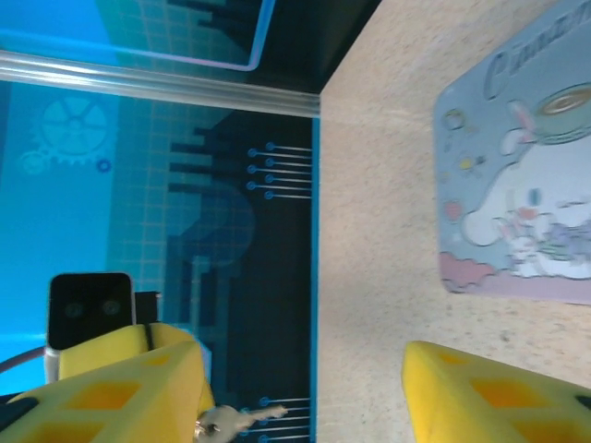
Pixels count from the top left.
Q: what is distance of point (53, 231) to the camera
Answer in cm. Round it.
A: 68 cm
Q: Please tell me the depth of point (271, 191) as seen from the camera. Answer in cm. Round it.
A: 79 cm
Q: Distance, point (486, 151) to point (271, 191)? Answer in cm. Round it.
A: 62 cm
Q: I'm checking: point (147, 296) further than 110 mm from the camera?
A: yes
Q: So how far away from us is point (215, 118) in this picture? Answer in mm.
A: 781 mm
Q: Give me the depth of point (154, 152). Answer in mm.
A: 741 mm
